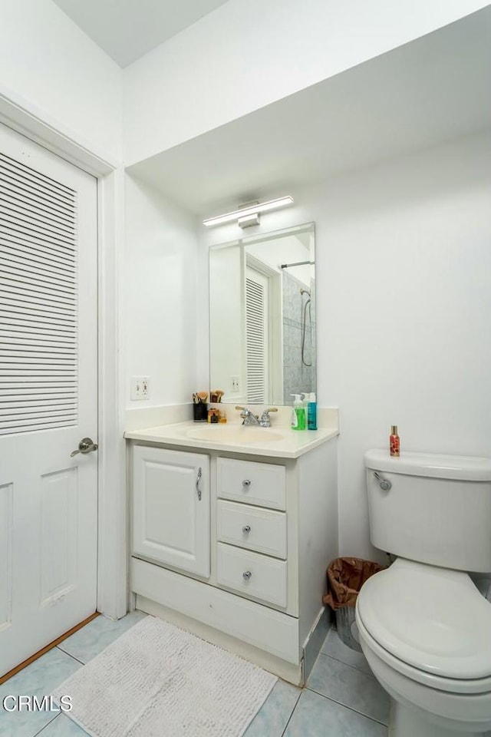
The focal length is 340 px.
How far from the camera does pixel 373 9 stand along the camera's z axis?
1.13 m

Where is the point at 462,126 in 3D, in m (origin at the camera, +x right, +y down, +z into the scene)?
(0.90, -1.00, 1.42)

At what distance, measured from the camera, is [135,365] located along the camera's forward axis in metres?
1.73

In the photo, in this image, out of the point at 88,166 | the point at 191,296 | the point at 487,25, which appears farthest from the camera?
the point at 191,296

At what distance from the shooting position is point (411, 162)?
5.23 feet

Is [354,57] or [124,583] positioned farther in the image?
[124,583]

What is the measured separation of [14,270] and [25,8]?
970 mm

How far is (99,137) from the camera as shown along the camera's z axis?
1.57m

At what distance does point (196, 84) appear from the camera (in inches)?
57.9

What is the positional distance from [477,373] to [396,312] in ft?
1.38

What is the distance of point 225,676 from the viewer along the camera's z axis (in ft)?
4.18

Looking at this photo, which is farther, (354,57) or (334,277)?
(334,277)

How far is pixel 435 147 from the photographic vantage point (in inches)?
60.9

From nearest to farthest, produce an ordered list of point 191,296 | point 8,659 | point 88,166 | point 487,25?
1. point 487,25
2. point 8,659
3. point 88,166
4. point 191,296

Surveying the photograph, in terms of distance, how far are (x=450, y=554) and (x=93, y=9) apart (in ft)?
8.41

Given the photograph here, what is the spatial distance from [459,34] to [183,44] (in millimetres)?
1108

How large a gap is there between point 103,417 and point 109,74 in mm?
1615

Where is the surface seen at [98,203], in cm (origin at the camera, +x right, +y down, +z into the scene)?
(-71, -80, 166)

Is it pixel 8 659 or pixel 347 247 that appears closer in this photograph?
pixel 8 659

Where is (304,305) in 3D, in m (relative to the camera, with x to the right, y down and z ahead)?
(0.32, -0.34, 1.83)

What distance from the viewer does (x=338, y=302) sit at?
1.75m

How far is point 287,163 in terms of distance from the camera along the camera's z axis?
166cm

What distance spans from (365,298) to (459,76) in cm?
84
